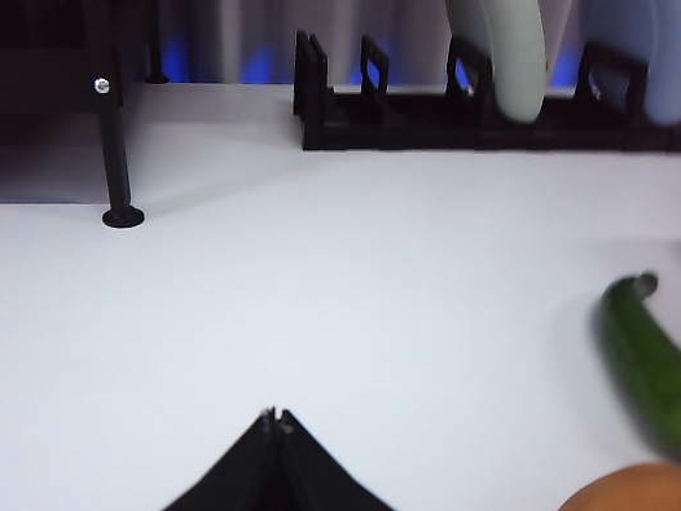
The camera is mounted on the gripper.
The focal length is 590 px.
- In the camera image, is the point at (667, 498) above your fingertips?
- no
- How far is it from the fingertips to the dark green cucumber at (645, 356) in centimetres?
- 22.2 centimeters
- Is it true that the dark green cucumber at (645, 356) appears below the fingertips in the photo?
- no
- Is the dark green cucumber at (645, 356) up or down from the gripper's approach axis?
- down
